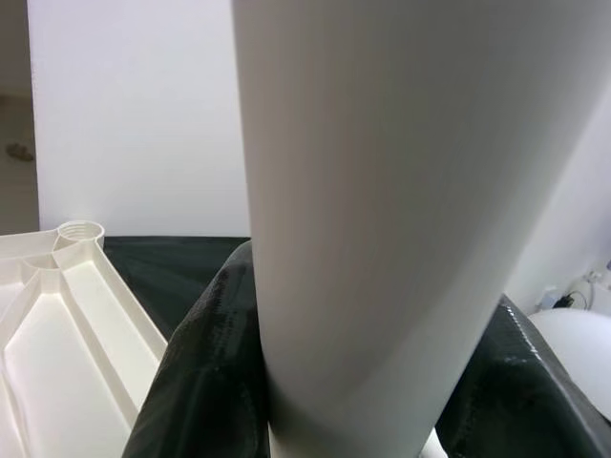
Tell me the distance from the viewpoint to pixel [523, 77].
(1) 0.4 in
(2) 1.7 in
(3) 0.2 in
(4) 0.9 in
2
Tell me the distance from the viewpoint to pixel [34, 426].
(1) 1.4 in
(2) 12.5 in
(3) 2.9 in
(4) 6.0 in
2
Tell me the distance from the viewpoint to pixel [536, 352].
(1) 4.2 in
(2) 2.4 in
2
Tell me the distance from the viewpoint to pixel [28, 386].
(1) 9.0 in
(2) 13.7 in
2
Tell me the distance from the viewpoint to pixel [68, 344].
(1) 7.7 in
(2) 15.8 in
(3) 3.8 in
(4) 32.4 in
2
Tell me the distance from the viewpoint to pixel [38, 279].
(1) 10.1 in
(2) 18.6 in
2
